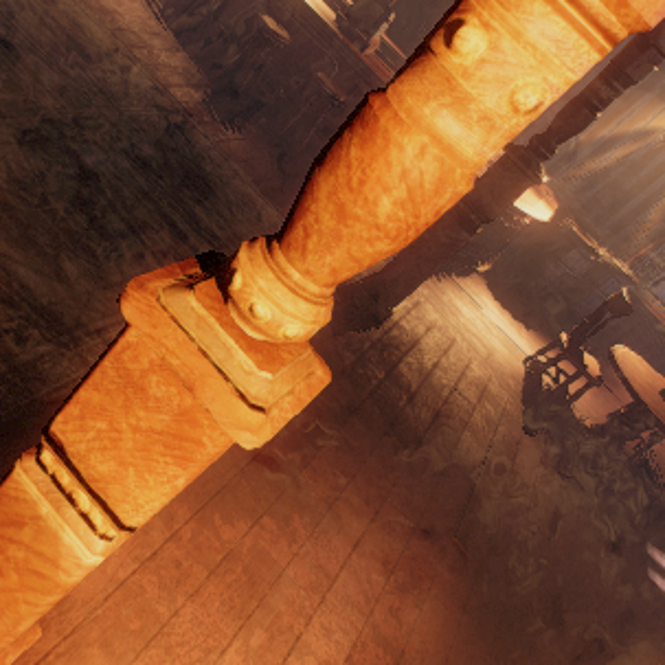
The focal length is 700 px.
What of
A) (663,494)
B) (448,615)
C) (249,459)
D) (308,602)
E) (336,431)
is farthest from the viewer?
(663,494)

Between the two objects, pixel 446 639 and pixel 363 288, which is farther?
pixel 363 288

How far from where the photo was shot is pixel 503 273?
934 centimetres

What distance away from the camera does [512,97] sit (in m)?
1.01

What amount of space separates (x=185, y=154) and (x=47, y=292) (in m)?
2.44

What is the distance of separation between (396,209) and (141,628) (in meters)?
2.22

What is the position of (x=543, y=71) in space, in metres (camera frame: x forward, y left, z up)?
(0.99, -0.27, 0.34)

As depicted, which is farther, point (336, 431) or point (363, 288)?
point (363, 288)

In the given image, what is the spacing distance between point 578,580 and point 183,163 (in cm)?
431

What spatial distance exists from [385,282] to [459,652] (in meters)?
2.89

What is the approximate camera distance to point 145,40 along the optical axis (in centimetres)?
663

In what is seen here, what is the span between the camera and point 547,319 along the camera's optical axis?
9.63 metres

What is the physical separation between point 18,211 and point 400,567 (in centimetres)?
293

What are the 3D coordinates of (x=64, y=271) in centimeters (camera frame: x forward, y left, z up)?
(360, 145, 33)

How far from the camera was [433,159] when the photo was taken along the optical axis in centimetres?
105

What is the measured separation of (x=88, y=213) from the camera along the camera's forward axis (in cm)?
410

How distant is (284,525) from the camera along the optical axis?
11.8 feet

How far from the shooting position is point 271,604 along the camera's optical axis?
320 centimetres

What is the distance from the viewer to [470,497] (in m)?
5.14

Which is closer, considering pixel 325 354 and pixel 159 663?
pixel 159 663

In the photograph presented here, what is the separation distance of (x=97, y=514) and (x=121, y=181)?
3.57 metres

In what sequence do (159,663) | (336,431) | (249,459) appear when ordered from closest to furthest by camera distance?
(159,663) → (249,459) → (336,431)

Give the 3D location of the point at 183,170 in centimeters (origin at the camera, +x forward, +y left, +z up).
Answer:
(530, 117, 124)
